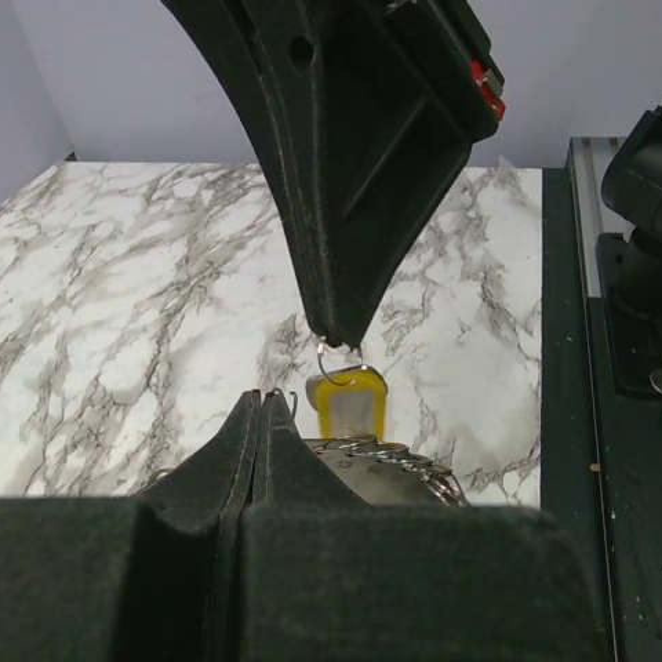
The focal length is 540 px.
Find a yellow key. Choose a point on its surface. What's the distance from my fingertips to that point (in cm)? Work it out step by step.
Where the fingertips would meet: at (264, 405), depth ≈ 14.9 cm
Yellow key: at (348, 400), depth ≈ 16.6 cm
Forward = object depth - fingertip depth = 16.6 - 14.9 = 1.7 cm
Right of the fingertips ≈ 2.5 cm
Down from the fingertips ≈ 0.1 cm
Straight-line distance = sqrt(forward^2 + right^2 + down^2) = sqrt(1.7^2 + 2.5^2 + 0.1^2) = 3.0 cm
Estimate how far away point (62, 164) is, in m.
0.842
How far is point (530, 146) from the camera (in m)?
0.667
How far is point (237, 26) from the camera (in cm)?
15.7
